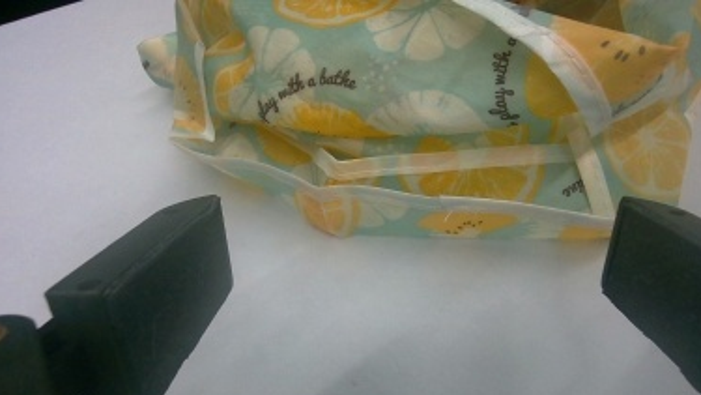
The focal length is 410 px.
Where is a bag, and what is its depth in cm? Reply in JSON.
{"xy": [432, 117], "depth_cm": 12.4}
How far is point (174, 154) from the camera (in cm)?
19.1
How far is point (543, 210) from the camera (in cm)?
12.1
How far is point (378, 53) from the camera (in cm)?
12.8
